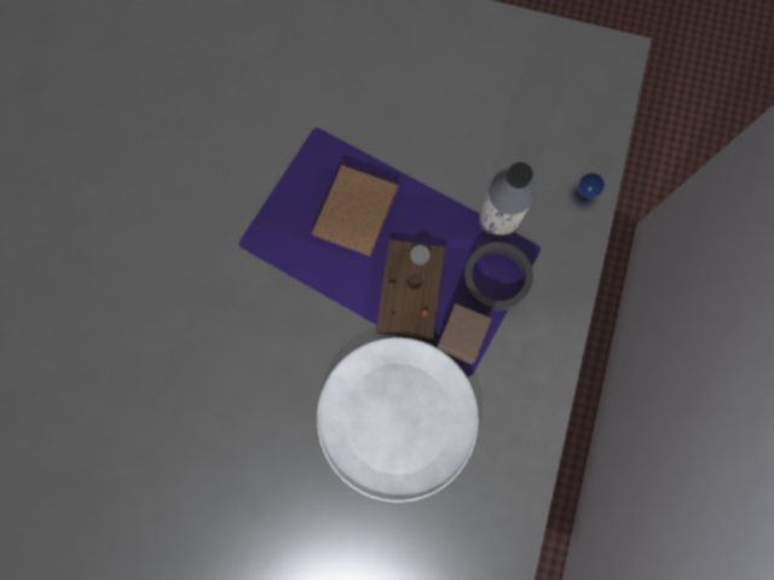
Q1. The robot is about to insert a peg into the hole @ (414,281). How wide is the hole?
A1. about 2.2 cm

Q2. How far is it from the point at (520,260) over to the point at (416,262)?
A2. about 14.8 cm

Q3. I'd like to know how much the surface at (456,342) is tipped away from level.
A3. about 0°

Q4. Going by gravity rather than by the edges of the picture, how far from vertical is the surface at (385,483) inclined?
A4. about 70°

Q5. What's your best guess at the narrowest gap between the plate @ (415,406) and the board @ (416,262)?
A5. about 0.9 cm

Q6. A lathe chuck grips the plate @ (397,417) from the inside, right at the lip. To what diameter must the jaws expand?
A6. about 21.3 cm

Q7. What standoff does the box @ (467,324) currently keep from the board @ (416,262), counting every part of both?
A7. about 0.9 cm

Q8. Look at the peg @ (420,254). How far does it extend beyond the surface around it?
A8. about 0.9 cm

